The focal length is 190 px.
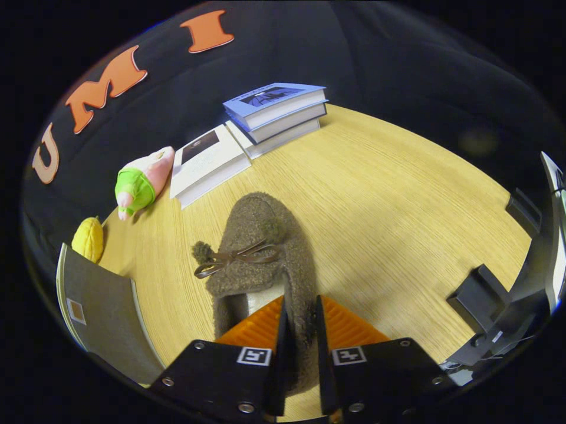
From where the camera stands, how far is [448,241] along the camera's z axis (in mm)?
150

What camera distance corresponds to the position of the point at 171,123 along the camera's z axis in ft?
1.74

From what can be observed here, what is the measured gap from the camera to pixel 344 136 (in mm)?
326

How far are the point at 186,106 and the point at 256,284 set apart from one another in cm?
69.7

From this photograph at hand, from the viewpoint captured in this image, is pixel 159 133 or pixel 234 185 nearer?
pixel 234 185

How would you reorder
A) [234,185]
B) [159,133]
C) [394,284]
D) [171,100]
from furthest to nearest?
[159,133] → [171,100] → [234,185] → [394,284]

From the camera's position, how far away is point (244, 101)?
360 mm

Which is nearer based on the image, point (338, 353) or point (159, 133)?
point (338, 353)

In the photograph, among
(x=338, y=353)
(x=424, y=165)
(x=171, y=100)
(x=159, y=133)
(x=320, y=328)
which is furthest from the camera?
(x=159, y=133)

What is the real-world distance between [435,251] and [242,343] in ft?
0.65

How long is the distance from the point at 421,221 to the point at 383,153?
0.496 feet

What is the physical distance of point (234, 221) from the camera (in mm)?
184

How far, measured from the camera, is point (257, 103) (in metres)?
0.31

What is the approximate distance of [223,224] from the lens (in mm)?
275

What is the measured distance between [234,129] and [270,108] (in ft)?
0.62

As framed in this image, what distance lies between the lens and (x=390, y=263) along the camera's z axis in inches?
6.51

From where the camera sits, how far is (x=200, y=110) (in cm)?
55.0

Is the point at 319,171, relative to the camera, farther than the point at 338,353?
Yes

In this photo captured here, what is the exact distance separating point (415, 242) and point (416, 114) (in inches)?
29.11

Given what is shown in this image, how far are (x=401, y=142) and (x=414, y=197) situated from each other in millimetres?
146

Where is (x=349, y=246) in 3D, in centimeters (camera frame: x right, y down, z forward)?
(7.1, 4.2, 19.3)

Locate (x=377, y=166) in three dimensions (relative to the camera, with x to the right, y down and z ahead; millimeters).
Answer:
(138, -80, 256)

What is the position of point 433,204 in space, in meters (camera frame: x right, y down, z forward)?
(0.182, -0.013, 0.185)
